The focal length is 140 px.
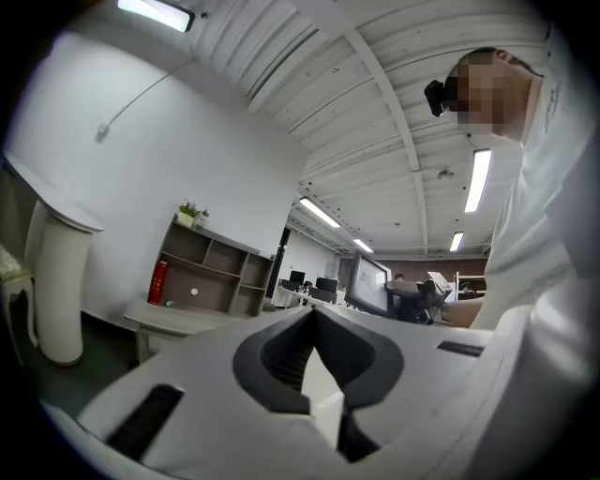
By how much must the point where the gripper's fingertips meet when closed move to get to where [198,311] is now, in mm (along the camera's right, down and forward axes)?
(-791, 490, 733)

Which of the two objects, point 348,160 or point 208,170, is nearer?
point 208,170

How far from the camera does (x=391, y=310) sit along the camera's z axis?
25.4cm

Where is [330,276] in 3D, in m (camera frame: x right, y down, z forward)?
(1.071, 1.476, 5.452)

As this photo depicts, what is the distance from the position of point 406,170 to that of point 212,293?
2.754m

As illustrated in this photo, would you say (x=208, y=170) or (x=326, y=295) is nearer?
(x=208, y=170)

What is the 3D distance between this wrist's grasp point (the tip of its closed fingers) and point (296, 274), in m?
3.965

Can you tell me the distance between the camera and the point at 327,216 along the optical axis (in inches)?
109.51

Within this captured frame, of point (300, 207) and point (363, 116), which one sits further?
point (300, 207)

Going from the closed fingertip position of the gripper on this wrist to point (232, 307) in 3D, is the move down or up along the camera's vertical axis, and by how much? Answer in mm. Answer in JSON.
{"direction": "down", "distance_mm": 514}

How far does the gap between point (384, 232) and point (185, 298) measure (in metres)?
4.379

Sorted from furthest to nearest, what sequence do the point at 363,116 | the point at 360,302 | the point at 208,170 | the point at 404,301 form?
1. the point at 363,116
2. the point at 208,170
3. the point at 404,301
4. the point at 360,302

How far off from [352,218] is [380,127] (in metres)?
2.388

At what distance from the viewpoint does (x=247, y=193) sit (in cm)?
125.8

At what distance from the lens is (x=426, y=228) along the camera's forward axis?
8.394 ft

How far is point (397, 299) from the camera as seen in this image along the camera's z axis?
276mm

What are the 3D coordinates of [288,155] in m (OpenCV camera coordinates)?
(-0.190, -1.052, 1.615)

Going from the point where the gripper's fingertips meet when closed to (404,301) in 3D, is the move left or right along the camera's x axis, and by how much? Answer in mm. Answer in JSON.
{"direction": "right", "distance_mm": 226}

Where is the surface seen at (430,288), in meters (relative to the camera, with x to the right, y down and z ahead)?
(0.295, 0.115, 0.253)

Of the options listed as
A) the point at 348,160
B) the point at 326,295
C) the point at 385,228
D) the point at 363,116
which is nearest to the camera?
the point at 363,116

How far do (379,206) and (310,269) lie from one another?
302.2cm

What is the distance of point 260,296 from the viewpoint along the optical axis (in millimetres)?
1225

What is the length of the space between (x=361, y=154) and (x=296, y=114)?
0.987m

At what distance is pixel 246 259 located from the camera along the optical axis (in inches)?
43.77

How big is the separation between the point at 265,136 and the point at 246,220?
3.339 feet

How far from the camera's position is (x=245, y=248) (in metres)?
1.211

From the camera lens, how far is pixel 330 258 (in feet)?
17.861
